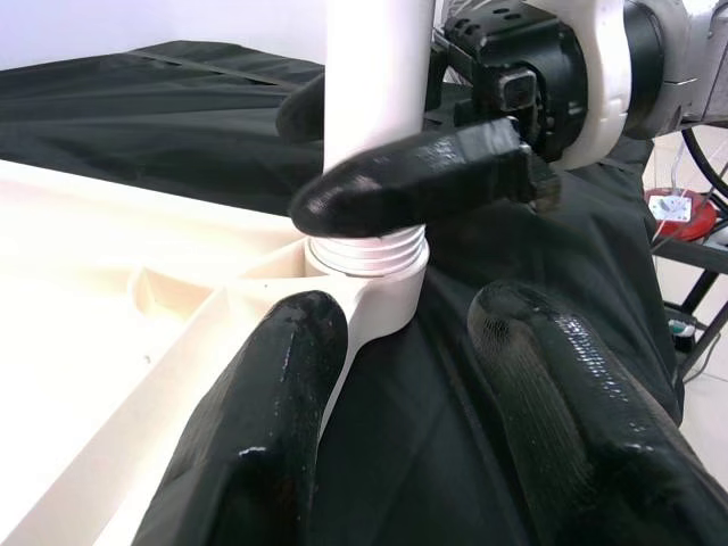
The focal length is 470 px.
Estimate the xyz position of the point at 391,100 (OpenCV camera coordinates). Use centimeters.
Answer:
(0.8, -5.6, 15.1)

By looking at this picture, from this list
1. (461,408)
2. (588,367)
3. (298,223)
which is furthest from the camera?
(461,408)

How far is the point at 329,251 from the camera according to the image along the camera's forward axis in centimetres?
17.9

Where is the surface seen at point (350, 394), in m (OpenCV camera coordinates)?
(-0.007, 0.054, 0.206)

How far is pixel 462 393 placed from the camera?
8.23 inches

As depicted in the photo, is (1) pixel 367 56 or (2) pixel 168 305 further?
(2) pixel 168 305

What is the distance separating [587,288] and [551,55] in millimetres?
139

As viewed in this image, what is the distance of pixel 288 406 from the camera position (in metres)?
0.06

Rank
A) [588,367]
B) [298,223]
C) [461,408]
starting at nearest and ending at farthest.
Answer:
[588,367], [298,223], [461,408]

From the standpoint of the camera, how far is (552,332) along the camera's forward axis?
0.07 m

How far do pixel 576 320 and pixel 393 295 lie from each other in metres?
0.13

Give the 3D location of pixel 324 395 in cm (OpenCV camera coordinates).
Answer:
(-0.7, 2.2, 8.2)

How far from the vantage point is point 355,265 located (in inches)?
7.04

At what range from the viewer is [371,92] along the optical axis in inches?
5.88

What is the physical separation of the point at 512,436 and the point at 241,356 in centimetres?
4.5

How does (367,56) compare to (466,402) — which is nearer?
(367,56)

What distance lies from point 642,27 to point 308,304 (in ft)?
0.48

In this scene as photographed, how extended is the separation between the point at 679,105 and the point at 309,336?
0.16 meters

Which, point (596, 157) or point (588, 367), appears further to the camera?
point (596, 157)

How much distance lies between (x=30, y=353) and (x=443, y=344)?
18.6 cm

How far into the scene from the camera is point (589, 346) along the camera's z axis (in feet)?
0.22

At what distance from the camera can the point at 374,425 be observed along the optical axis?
0.19 metres

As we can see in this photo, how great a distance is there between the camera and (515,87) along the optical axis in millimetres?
141
